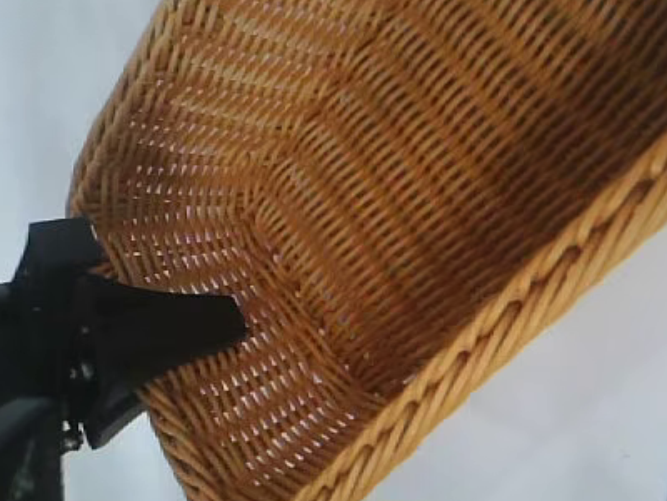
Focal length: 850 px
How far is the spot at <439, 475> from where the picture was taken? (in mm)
340 mm
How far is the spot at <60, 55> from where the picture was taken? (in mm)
504 mm
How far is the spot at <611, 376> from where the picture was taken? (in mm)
288 mm
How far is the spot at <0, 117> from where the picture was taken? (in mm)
556 mm
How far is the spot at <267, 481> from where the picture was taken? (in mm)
303 mm
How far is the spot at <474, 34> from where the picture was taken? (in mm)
314 mm
